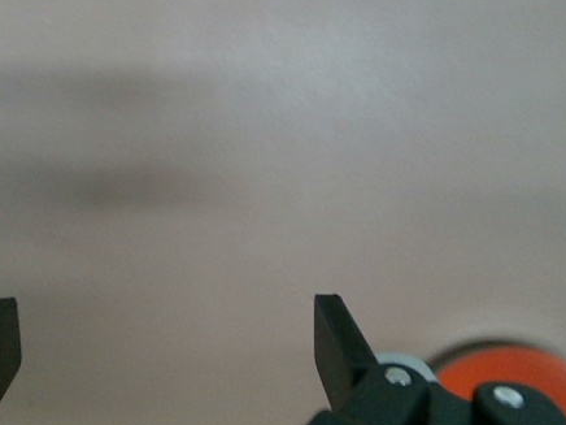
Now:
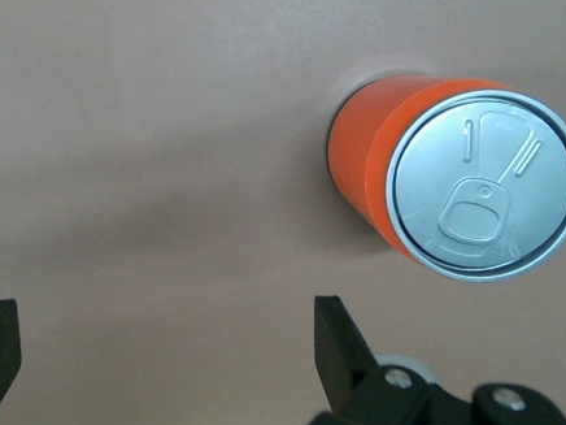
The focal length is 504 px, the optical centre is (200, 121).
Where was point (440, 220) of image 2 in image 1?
out of view
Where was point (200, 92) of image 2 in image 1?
[244, 300]
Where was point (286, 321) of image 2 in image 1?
out of view
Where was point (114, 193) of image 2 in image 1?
[89, 401]
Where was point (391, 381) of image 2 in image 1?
on the gripper
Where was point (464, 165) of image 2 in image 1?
out of view
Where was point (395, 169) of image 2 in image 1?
out of view
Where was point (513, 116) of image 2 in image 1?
out of view
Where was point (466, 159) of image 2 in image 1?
out of view
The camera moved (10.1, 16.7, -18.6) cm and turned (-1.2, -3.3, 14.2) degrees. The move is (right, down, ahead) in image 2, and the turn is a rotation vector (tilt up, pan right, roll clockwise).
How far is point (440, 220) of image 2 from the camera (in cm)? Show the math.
In image 1: out of view, so can't triangulate
Estimated depth ~ 42.9 cm
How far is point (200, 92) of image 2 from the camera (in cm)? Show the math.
In image 1: (244, 300)
Lens distortion: small
Corrected for the turn = (244, 300) rotated by (1.2, 3.3, -14.2) degrees = (314, 270)
Parallax in y = 270 - 92 = 178 px
Pixels from centre = 270 - 121 = 149 px
Depth = (focal length * move down - pixels from centre * move ahead) / parallax = (504 * 16.7 - 149 * (-18.6)) / 178 = (8416.8 - (-2771.4)) / 178 = 11188.2 / 178 = 62.9 cm
